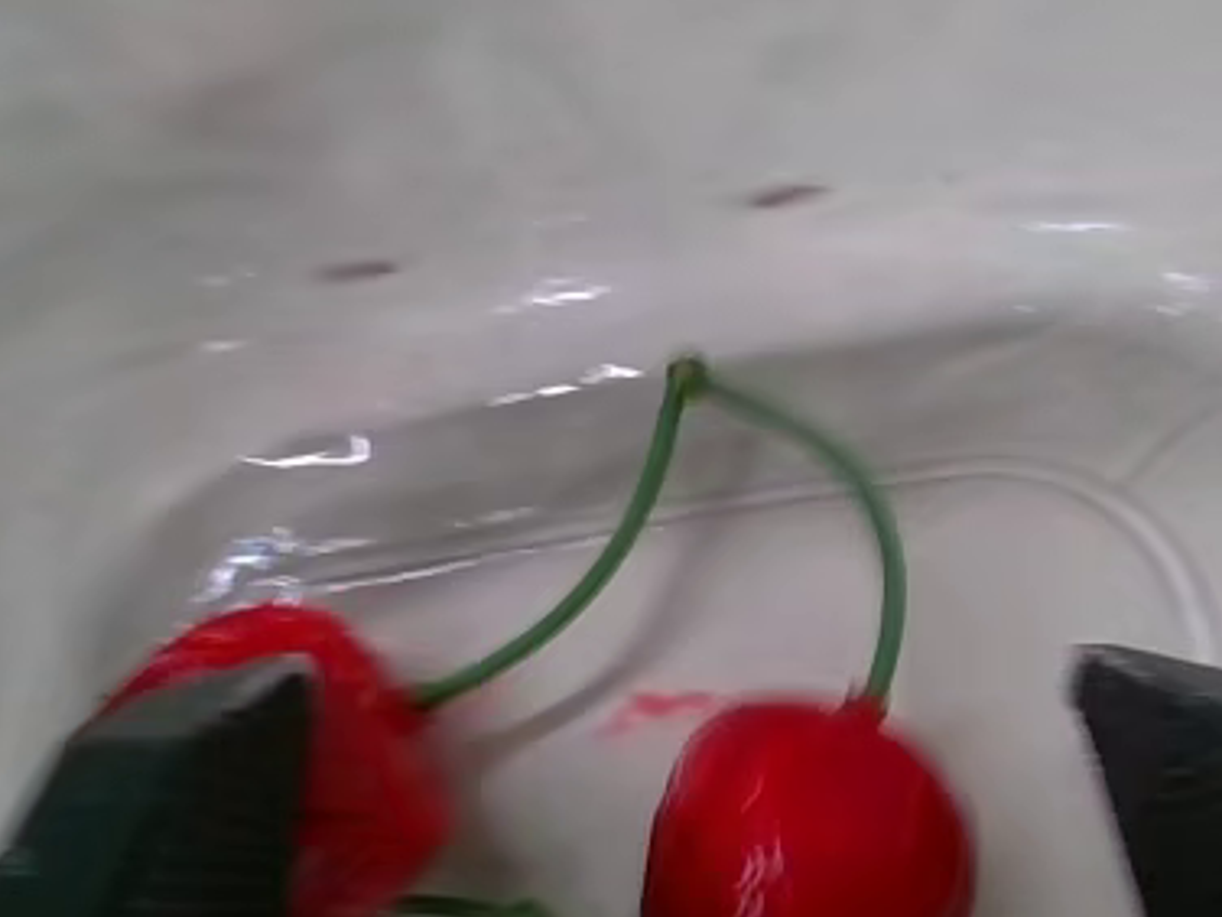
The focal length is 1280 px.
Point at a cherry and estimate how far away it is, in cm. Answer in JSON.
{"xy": [814, 860], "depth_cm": 9.2}
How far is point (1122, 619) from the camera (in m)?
0.118
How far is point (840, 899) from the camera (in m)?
0.092
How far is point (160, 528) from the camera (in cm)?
12.9
